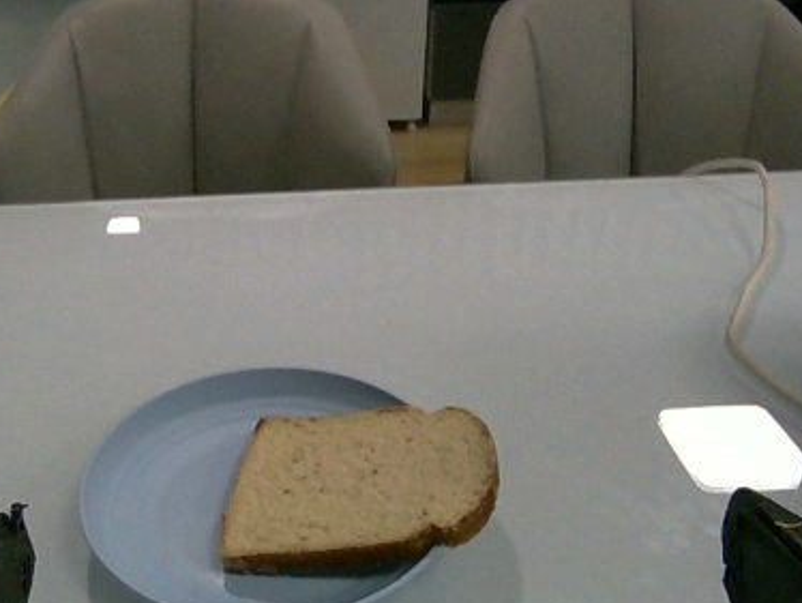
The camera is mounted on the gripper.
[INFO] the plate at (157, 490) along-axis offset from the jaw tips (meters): 0.284
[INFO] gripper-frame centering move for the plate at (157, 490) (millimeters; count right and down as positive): (-73, 247)
